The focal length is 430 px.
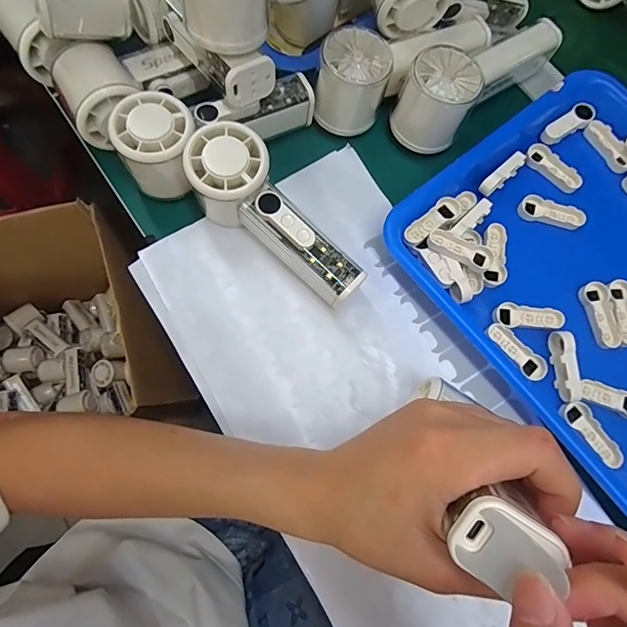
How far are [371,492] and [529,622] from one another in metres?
0.072

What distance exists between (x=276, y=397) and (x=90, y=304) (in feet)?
2.801

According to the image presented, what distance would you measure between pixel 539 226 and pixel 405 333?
145mm

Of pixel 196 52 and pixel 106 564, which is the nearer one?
pixel 196 52

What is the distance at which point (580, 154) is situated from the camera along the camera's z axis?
14.25 inches

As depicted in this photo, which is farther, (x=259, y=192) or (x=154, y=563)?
(x=154, y=563)

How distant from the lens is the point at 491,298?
32.8 cm

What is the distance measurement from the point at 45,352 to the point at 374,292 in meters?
0.891

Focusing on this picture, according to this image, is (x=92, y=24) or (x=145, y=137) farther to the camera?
(x=92, y=24)

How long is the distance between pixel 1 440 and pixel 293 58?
1.137ft

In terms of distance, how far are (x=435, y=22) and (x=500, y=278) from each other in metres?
0.210

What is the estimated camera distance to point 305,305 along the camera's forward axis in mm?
325

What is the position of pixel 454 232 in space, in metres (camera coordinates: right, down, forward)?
(0.107, -0.061, 0.323)

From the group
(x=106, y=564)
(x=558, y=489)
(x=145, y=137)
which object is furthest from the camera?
(x=106, y=564)

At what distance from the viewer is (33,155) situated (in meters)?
1.098

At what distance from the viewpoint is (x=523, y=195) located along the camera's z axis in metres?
0.350

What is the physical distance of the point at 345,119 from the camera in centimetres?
34.8

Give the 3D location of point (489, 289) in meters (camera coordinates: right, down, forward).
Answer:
(0.136, -0.018, 0.329)

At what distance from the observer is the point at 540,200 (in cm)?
34.4

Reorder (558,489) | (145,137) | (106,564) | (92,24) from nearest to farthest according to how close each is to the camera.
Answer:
(558,489) < (145,137) < (92,24) < (106,564)

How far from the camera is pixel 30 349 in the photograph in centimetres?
93.1

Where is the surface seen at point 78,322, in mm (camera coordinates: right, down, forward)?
(-524, 21, 949)

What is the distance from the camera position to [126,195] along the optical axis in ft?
1.158
